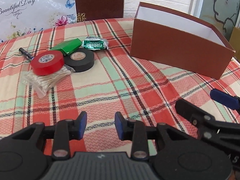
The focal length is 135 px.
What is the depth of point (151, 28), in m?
0.257
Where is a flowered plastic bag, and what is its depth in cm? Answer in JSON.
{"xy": [19, 10], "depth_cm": 38.7}
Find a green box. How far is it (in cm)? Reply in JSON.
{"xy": [66, 47], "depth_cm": 29.5}
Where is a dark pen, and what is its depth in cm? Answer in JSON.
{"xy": [26, 53], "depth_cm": 32.5}
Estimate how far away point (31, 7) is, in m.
0.399
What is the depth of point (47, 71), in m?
0.245
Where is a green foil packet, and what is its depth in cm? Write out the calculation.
Position in the image: (95, 43)
Edge pixels: (82, 42), (108, 45)
Size in the image = √((108 − 82)² + (45 − 42)²) = 26 px
Actual size ≈ 6.5 cm
Distance from the camera = focal length × actual size ÷ size in the image = 135 × 6.5 ÷ 26 = 33.8 cm
